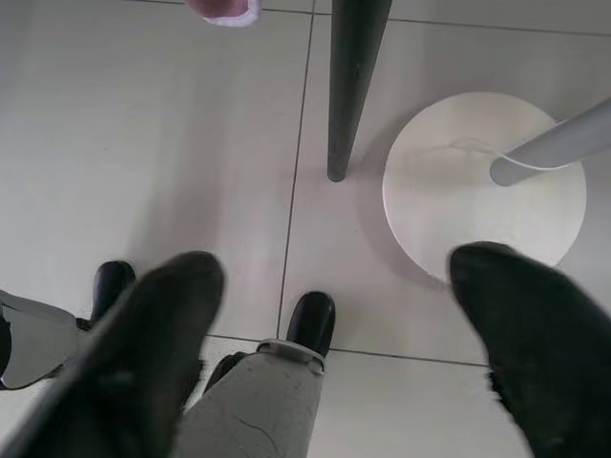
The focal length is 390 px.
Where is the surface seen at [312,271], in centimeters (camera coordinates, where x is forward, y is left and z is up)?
(62.9, -1.3, -8.0)

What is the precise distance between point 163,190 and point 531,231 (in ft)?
1.899

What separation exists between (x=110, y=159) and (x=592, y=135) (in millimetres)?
669

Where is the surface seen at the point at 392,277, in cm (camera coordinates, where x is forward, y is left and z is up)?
(62.3, -14.2, -8.8)

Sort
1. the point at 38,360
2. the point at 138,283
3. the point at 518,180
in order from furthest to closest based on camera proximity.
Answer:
the point at 518,180 → the point at 38,360 → the point at 138,283

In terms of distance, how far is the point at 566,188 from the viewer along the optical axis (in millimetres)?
579

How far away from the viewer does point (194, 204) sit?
645mm

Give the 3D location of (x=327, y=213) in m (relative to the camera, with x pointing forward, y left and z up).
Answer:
(0.638, -0.038, 0.015)

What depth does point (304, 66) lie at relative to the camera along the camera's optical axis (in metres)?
0.674

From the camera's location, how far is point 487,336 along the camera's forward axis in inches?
3.37

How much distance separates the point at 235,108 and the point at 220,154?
0.084 meters

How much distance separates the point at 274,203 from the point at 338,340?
24.4 centimetres

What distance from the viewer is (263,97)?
667mm

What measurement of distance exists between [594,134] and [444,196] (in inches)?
9.90

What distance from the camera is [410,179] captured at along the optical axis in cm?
59.8

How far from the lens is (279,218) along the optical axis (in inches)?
25.13

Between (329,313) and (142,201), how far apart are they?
0.360 m

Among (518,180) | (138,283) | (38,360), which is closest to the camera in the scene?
(138,283)

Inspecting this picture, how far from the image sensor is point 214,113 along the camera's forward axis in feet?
2.182

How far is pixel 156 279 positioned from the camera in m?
0.081

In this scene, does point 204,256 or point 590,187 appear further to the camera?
point 590,187

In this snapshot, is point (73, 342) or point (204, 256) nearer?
point (204, 256)

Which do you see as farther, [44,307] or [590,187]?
[590,187]
